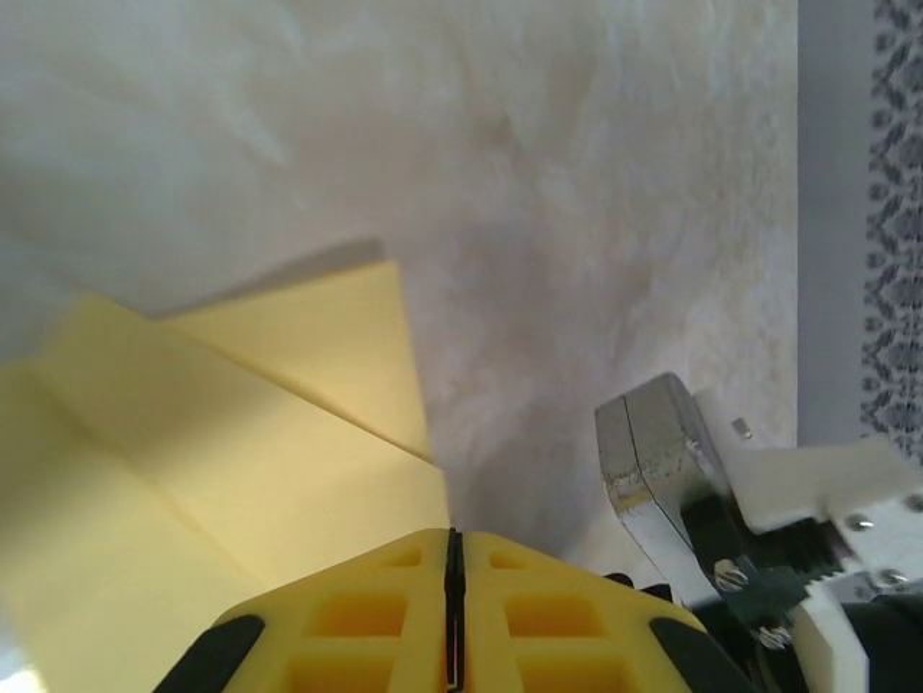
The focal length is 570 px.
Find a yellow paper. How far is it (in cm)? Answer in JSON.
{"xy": [299, 491], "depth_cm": 13.7}
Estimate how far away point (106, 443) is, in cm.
10.5
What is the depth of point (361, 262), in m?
0.145
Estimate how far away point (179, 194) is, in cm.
11.2
